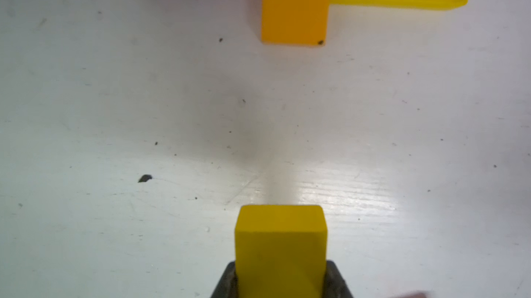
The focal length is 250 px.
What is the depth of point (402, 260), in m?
0.157
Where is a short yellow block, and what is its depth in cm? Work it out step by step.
Pixel: (280, 233)
Edge pixels: (237, 280), (323, 280)
Span in pixels = 323 - 237 = 86 px
True span ~ 2.8 cm
Depth = focal length * true span / span in pixels = 250 * 2.8 / 86 = 8.1 cm
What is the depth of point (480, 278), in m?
0.160
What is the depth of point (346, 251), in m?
0.155
